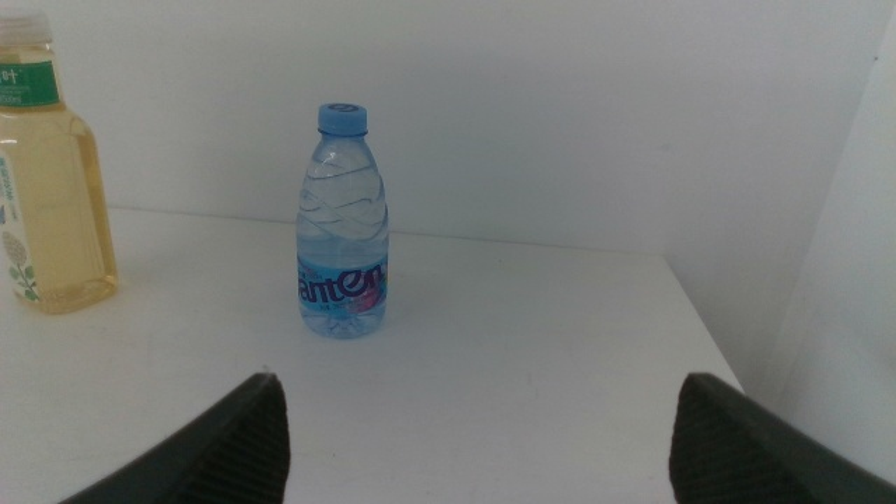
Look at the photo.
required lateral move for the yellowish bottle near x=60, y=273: left
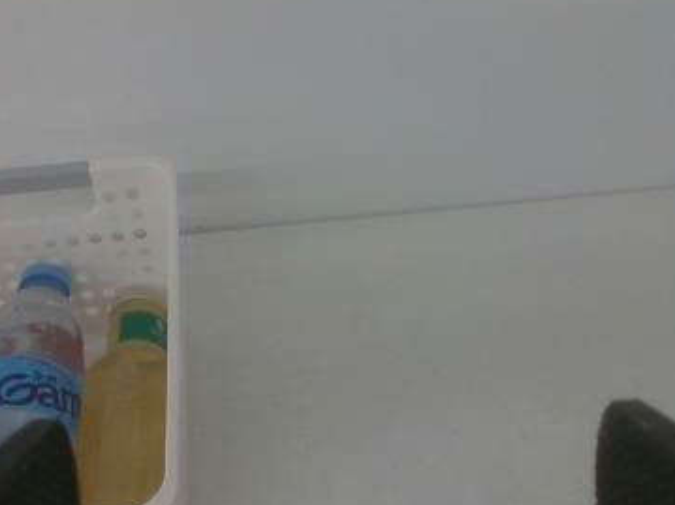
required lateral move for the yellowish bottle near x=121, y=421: left
